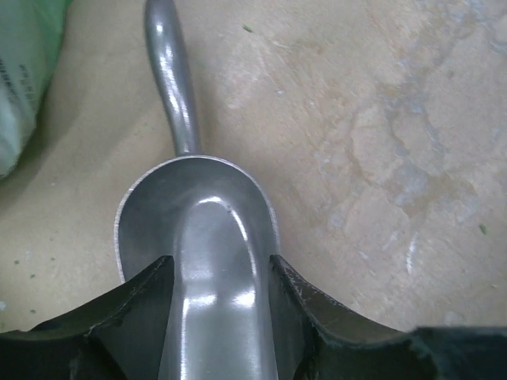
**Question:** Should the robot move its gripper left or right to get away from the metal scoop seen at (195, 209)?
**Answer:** right

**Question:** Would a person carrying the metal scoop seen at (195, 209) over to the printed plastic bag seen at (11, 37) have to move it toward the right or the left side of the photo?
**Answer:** left

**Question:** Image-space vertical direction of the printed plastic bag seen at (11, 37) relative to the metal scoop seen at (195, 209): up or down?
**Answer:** up

